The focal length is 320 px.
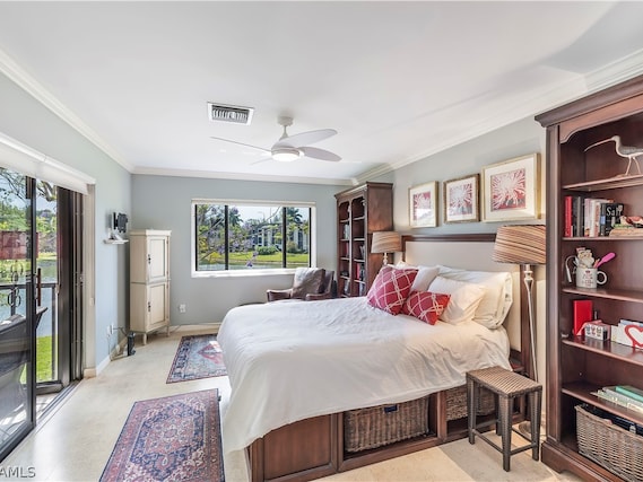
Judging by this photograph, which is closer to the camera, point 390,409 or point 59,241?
point 390,409

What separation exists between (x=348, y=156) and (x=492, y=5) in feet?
8.82

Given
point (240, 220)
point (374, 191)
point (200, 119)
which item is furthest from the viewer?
point (240, 220)

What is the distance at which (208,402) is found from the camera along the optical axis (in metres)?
2.81

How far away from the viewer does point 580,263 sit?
2.10 m

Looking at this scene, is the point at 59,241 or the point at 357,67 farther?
the point at 59,241

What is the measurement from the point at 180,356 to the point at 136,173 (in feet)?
8.97

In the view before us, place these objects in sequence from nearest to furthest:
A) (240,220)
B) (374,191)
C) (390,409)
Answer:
1. (390,409)
2. (374,191)
3. (240,220)

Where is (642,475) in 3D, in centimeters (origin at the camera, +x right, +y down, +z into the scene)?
(167, 122, 170)

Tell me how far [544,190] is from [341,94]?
1721 millimetres

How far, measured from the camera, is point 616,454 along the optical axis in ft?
5.95

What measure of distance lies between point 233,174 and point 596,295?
460 cm

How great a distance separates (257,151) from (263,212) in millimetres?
1842

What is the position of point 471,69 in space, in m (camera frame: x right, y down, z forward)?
(0.95, -1.09, 2.06)

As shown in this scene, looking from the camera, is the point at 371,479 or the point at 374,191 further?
the point at 374,191

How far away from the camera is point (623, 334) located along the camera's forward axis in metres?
1.96

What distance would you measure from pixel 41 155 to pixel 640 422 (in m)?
4.03

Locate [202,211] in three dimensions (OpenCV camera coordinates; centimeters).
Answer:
(-195, -48, 525)

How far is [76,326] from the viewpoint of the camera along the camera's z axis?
3.23m

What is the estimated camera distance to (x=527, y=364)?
257 centimetres

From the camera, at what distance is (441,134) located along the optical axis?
10.9ft

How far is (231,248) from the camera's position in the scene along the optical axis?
214 inches

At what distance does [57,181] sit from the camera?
2569mm
